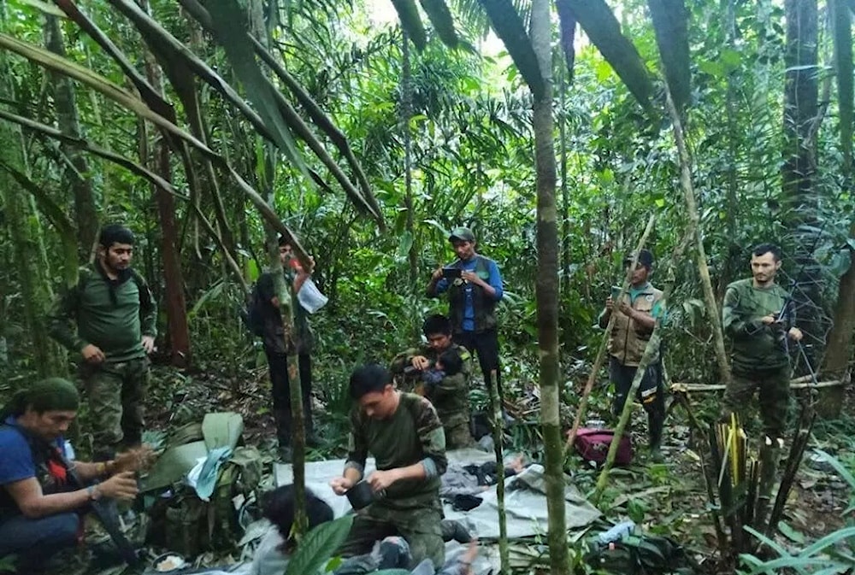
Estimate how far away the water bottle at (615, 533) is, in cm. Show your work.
Edges: (597, 542), (635, 524)
True size ≈ 19.4 cm
Apparent size = sqrt((635 - 597)^2 + (542 - 524)^2) = 42 px
Focal length ≈ 660 px
Distance = focal length * true size / apparent size = 660 * 19.4 / 42 = 304.9 cm
